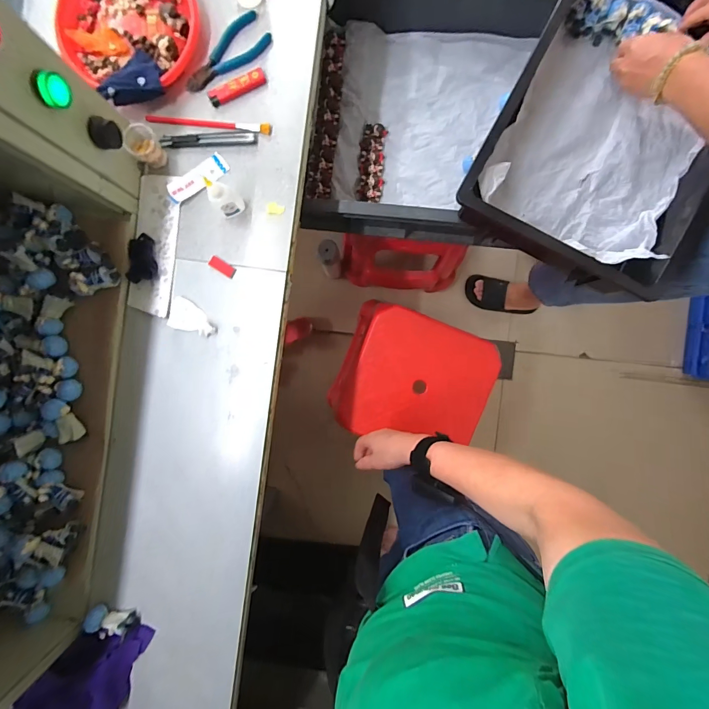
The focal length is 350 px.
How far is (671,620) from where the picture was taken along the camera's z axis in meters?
0.173

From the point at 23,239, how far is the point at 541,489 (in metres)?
0.623

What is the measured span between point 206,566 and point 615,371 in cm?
131.4

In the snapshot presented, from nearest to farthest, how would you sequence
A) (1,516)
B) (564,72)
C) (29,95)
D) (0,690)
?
(29,95) < (0,690) < (1,516) < (564,72)

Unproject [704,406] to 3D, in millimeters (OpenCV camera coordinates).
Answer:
(1188, 177, 1179)

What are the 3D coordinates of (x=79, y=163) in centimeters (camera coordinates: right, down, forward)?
(-29.0, -20.2, 36.7)

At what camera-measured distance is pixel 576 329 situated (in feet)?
4.008

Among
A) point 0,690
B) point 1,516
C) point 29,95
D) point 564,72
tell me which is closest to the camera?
point 29,95

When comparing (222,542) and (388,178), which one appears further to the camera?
(388,178)

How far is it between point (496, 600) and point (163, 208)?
586mm

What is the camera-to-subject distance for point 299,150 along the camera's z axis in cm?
45.6

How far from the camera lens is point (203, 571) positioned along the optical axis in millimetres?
472

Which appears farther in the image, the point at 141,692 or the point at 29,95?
the point at 141,692

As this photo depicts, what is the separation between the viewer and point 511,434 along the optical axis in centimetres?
121.4

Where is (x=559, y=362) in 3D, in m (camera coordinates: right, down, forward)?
(0.714, 0.029, 1.210)

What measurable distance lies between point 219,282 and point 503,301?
966mm

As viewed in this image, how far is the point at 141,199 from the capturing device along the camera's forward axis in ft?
1.500

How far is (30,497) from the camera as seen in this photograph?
421mm

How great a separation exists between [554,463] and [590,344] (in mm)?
431

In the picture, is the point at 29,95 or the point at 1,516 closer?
the point at 29,95

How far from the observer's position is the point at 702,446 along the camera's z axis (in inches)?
47.50

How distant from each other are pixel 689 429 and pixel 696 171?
1.084m

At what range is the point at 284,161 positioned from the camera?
1.499 ft
